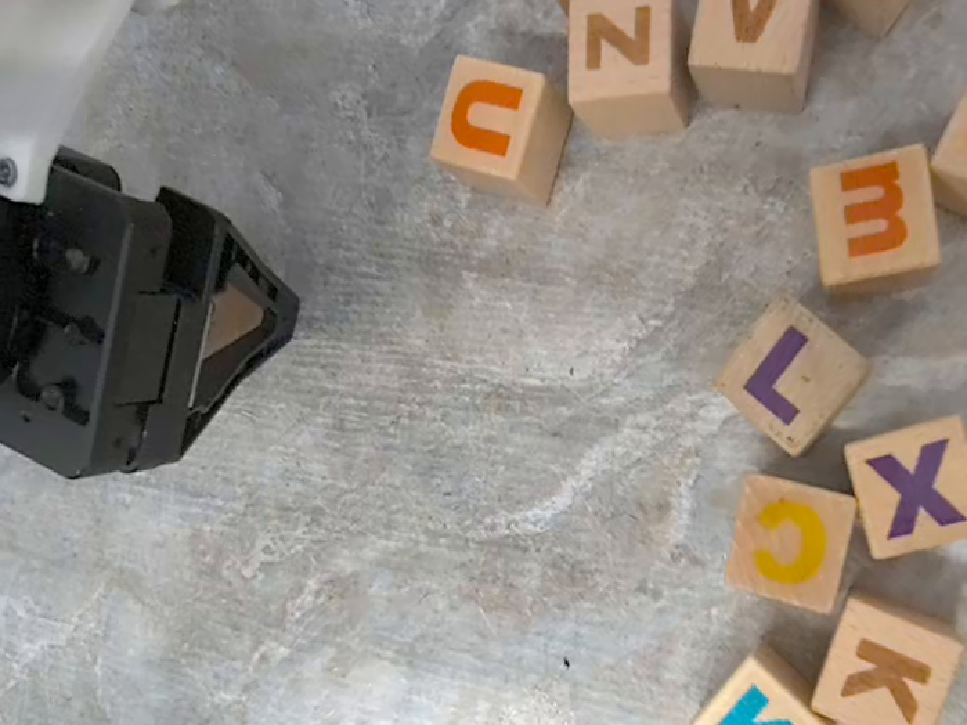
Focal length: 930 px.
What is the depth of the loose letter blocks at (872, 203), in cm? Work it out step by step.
Physical size: about 3.1 cm
Edge pixels: (865, 157), (884, 281)
Size in the image = sqrt((884 - 865)^2 + (281 - 157)^2) = 125 px
Depth = focal length * physical size / size in the image = 930 * 3.1 / 125 = 23.1 cm
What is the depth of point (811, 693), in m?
0.259
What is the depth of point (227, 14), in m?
0.332
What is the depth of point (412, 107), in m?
0.311
